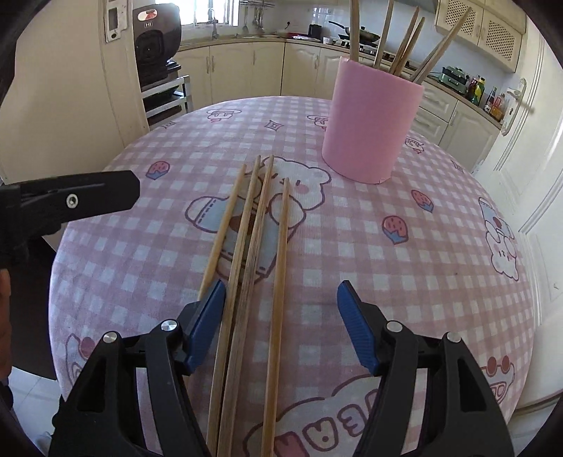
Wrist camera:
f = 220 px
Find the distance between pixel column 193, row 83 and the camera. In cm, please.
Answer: 120.0 cm
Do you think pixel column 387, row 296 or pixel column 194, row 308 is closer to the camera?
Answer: pixel column 194, row 308
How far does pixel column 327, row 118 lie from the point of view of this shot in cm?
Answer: 28.6 cm
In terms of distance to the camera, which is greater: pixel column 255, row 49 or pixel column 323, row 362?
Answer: pixel column 255, row 49
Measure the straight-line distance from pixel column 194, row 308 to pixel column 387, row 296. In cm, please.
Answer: 11.6 cm
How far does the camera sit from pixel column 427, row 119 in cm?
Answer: 121.7 cm
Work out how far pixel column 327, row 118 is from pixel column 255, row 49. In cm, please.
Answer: 174.2 cm
